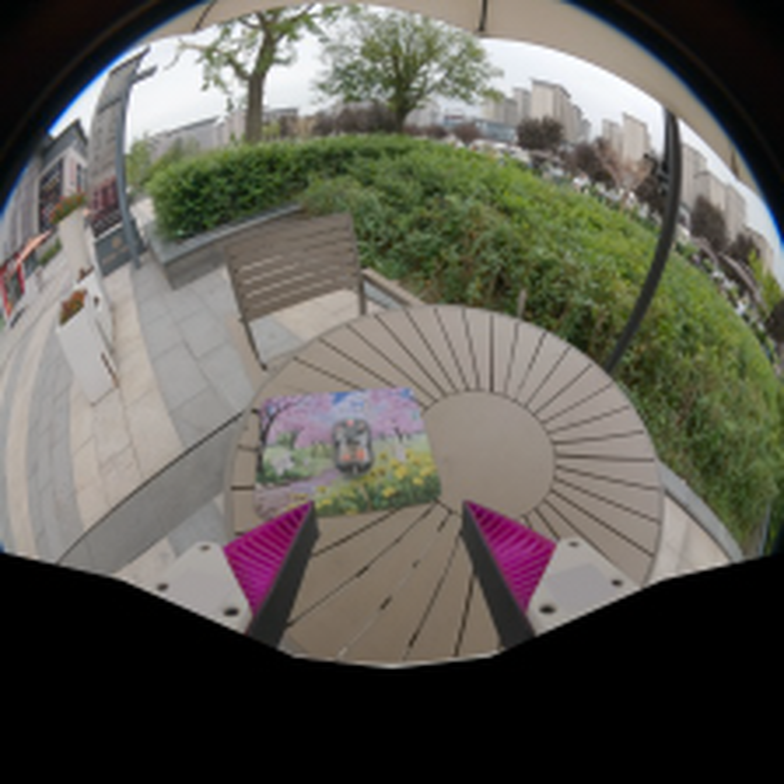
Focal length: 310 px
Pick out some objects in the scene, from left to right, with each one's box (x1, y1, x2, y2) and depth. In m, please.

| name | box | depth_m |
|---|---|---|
| brown slatted chair | [224, 214, 420, 371] | 0.953 |
| colorful floral placemat | [256, 388, 441, 522] | 0.432 |

